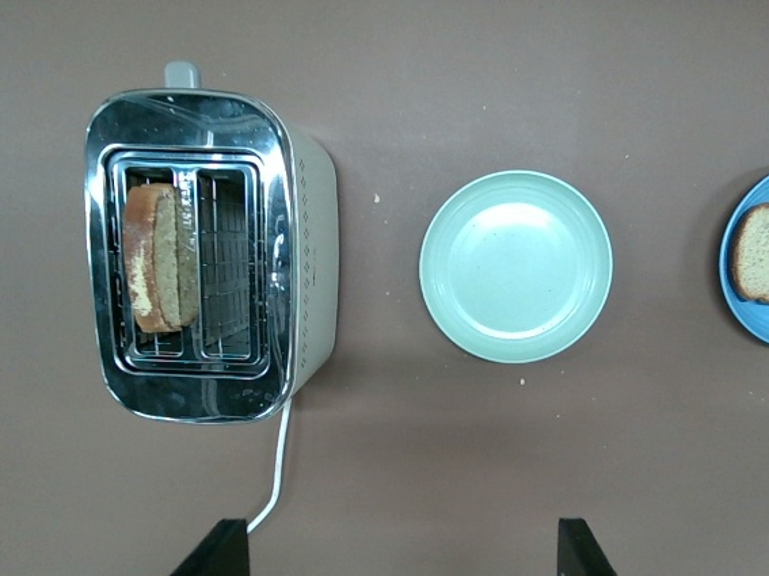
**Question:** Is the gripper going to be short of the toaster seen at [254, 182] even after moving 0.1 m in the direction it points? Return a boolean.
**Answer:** True

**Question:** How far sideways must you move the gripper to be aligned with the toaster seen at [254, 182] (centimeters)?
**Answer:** 12.2 cm left

